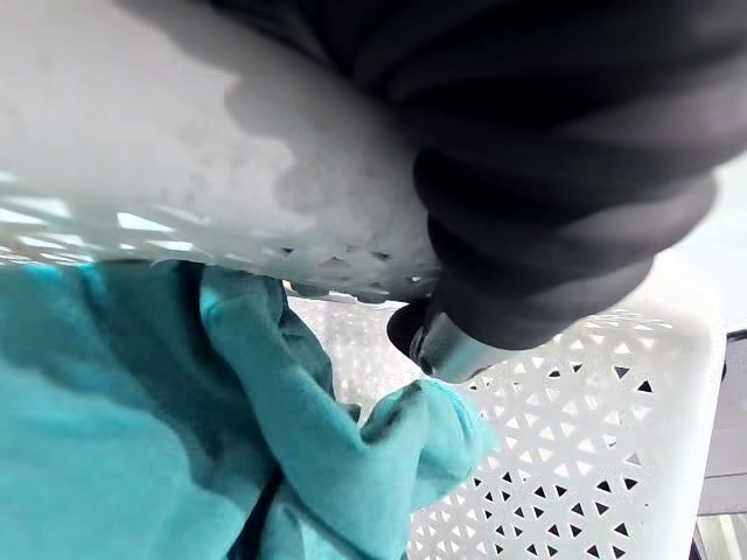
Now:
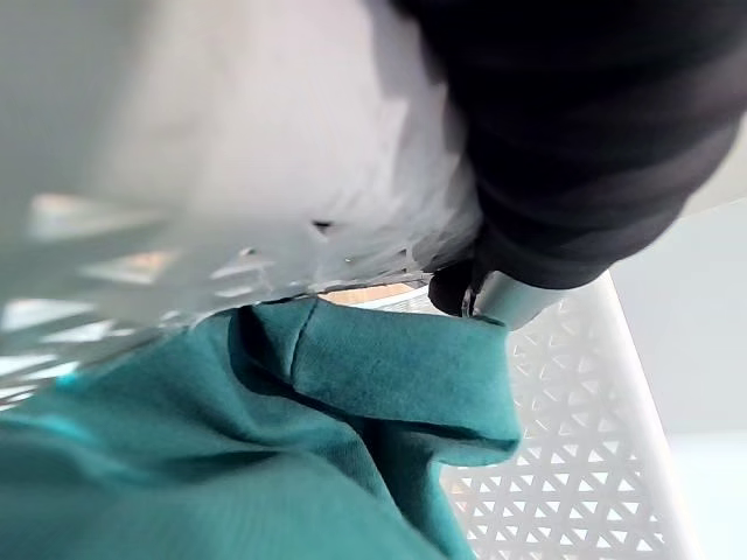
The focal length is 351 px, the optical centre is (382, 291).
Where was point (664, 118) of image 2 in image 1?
on the gripper
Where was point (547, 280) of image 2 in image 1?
on the gripper
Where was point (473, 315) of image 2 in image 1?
on the gripper
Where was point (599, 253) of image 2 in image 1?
on the gripper
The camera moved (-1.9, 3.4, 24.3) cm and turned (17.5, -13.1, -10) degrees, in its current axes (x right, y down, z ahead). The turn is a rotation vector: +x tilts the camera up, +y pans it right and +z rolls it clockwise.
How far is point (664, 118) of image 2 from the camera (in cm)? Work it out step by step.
Match in image 1: it moves with the camera, so can't triangulate
Depth by eye ≈ 4.0 cm
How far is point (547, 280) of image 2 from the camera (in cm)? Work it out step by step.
Match in image 1: it moves with the camera, so can't triangulate
Depth by eye ≈ 8.5 cm
